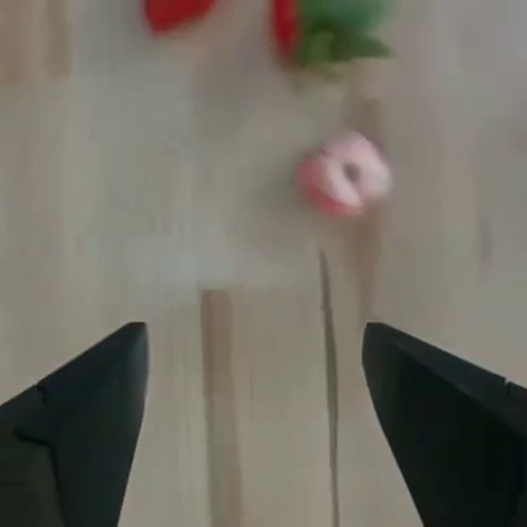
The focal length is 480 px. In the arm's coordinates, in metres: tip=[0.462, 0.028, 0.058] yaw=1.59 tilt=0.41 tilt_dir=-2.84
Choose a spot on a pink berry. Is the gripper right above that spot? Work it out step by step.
Pink berry: pixel (346, 173)
Where the gripper would land: (275, 323)
Gap right in the picture ≈ 0.022 m
Gap up in the picture ≈ 0.048 m
Picture right, in the arm's axes = (cos(yaw), sin(yaw)) = (cos(1.59), sin(1.59)) = (-0.019, 1.000)
Picture up, in the arm's axes = (-sin(yaw), cos(yaw)) = (-1.000, -0.019)
Move = gap right × picture right + gap up × picture up = 0.022 × (-0.019, 1.000) + 0.048 × (-1.000, -0.019) = (-0.048, 0.021) m
Target = tip + move = (0.462, 0.028) + (-0.048, 0.021) = (0.414, 0.049) m
Distance to move = √((-0.048)² + 0.021²) = 0.052 m
Lined up (within 0.02 m)? 0.052 ≥ 0.02, so no
